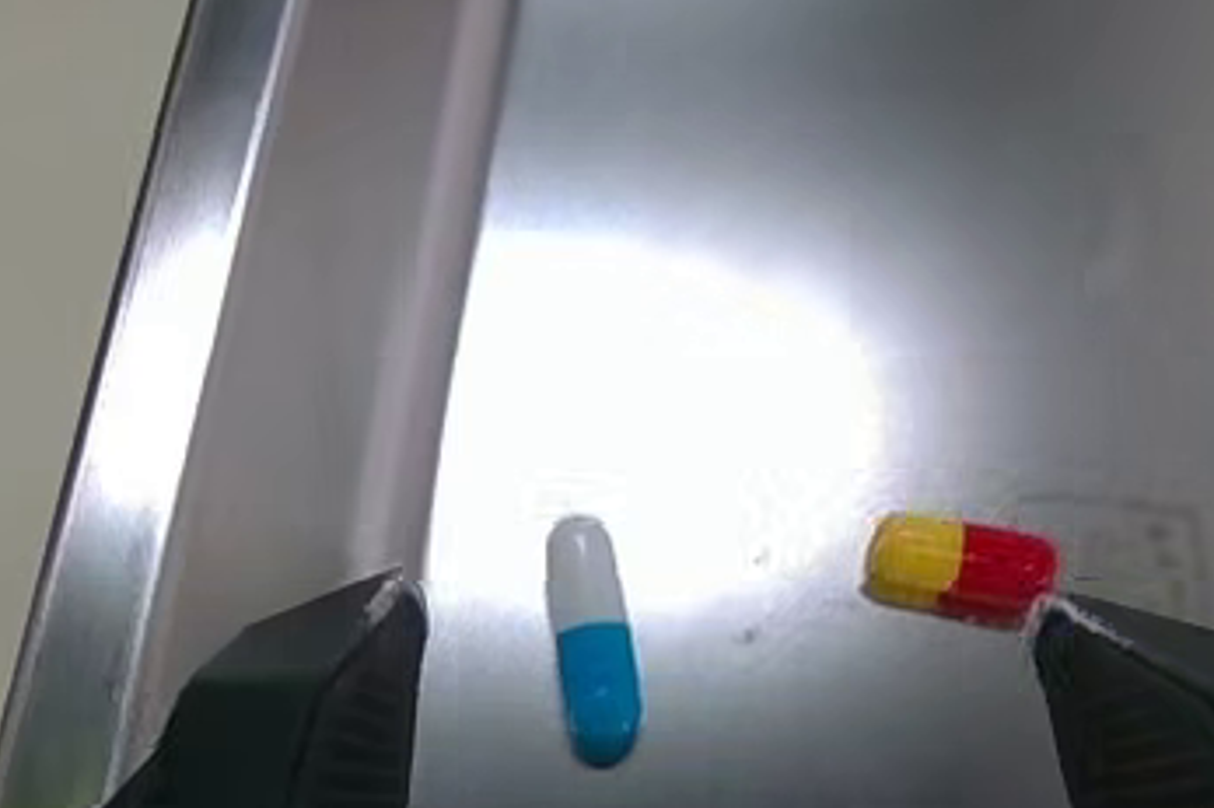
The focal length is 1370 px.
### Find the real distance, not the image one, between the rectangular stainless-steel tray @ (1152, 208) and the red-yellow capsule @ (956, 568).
about 5.5 cm

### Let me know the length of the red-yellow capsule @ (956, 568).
about 2.0 cm

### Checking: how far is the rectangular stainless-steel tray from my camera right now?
about 16.2 cm

